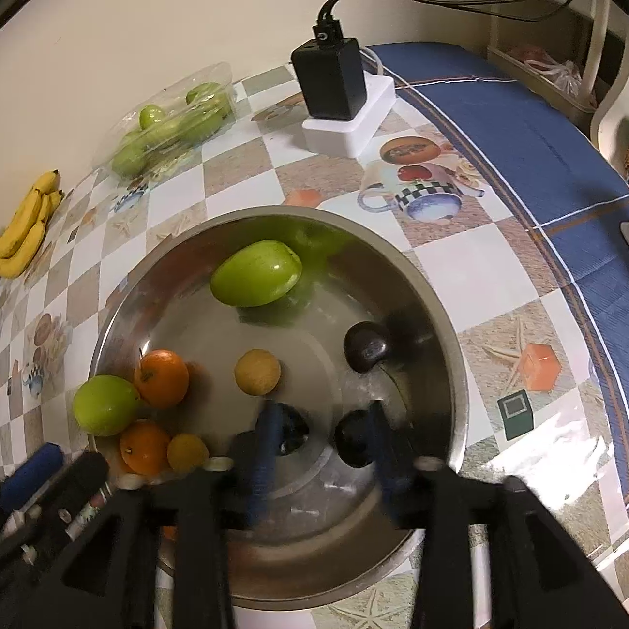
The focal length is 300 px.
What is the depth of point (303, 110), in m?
0.246
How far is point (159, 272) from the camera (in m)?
0.181
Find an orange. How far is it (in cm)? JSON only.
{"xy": [161, 376], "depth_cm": 15.5}
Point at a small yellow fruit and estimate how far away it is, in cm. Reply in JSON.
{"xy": [188, 453], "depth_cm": 14.8}
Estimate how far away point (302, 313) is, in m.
0.179
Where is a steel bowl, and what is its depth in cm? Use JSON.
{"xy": [325, 540], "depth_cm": 13.5}
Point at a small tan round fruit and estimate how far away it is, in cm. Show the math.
Position in the image: (258, 370)
Endpoints: (241, 389), (274, 356)
Span in pixels = sqrt((274 - 241)^2 + (389 - 356)^2) = 47 px
True span: about 2.5 cm
Depth = focal length * true span / span in pixels = 300 * 2.5 / 47 = 16.0 cm
